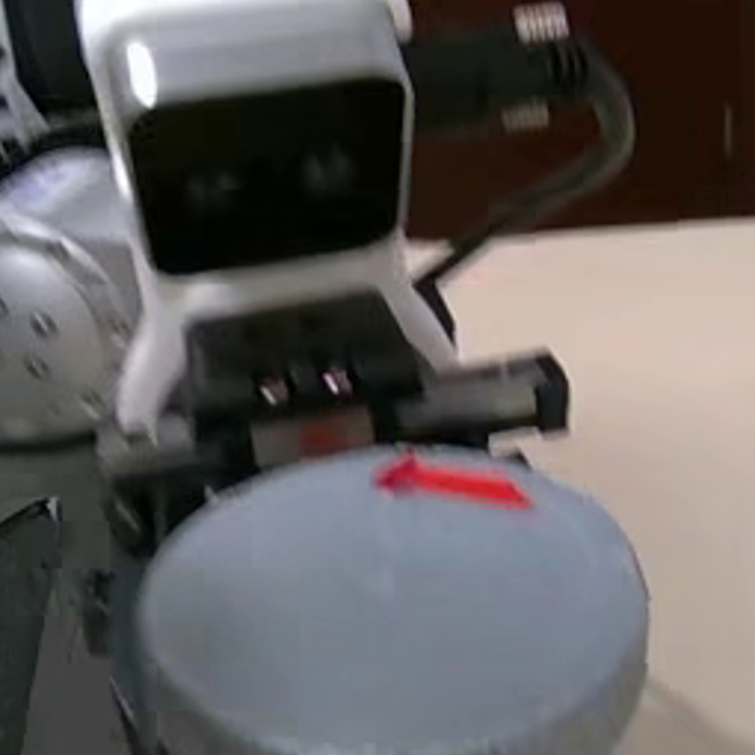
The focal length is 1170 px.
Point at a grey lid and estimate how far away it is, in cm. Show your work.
Position in the image: (377, 661)
Endpoints: (140, 643), (643, 643)
Apparent size = 643 - 140 = 503 px
Real size ~ 4.7 cm
Distance from the camera = focal length * real size / apparent size = 1170 * 4.7 / 503 = 10.9 cm
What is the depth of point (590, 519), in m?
0.120
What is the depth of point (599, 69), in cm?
19.7
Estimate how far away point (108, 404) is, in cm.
28.6
